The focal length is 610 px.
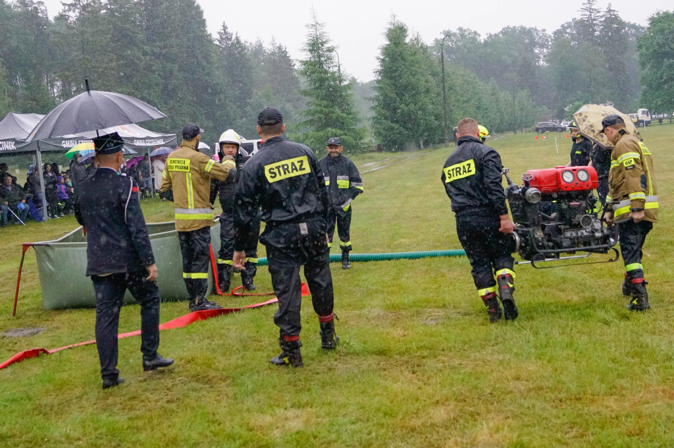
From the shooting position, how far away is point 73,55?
178 ft

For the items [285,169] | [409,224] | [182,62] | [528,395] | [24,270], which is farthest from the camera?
[182,62]

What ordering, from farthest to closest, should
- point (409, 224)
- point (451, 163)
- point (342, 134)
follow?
point (342, 134) > point (409, 224) > point (451, 163)

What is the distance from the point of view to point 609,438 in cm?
367

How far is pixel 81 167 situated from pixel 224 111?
4854 centimetres

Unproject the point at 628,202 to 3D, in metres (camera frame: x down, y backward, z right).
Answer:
(-0.22, -6.25, 2.98)

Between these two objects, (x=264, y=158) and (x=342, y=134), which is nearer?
(x=264, y=158)

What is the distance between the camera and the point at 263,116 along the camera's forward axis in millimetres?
5324

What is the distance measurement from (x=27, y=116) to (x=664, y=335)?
2063 cm

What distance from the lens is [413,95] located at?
56.3 meters

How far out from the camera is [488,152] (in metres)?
6.02

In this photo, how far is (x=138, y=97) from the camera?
175ft

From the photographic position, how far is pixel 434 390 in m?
4.57

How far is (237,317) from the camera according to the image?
6949 mm

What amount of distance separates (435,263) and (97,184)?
5587 millimetres

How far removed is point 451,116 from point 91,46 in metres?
34.2

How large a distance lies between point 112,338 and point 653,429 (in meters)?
4.03

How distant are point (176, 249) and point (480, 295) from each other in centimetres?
386

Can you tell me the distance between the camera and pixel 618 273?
7789 millimetres

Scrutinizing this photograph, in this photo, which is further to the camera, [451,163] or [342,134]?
[342,134]

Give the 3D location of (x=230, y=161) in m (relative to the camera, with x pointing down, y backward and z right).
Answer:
(-0.80, -7.90, -1.38)

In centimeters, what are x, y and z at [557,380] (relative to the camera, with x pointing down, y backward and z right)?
(116, -456, 164)

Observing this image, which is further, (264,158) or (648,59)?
(648,59)
